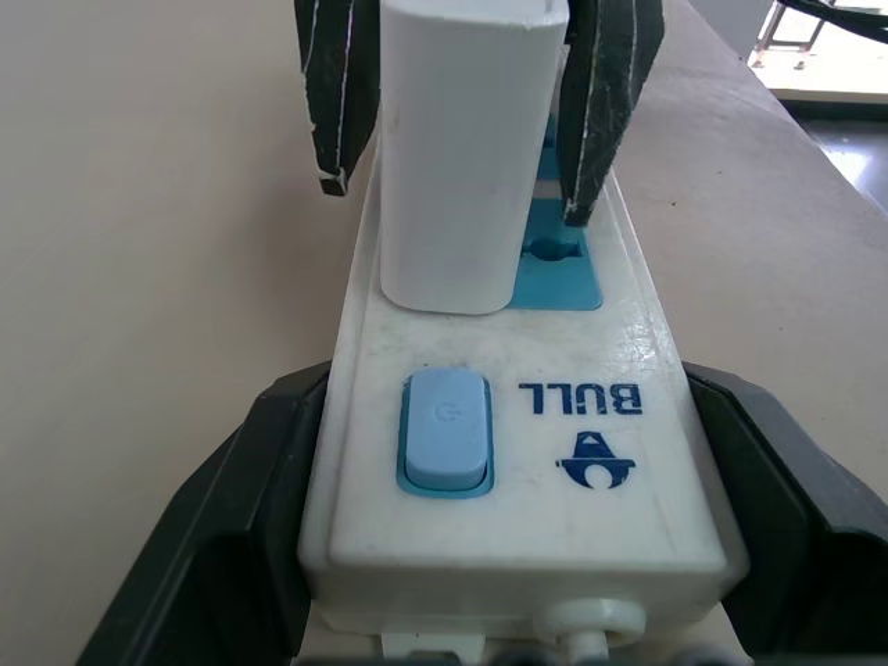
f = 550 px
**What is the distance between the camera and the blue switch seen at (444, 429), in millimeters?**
Roughly 75 millimeters from the viewpoint.

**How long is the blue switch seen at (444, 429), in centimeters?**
Around 1.9 centimeters, longest side.

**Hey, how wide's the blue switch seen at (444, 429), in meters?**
About 0.013 meters, judging by the image.

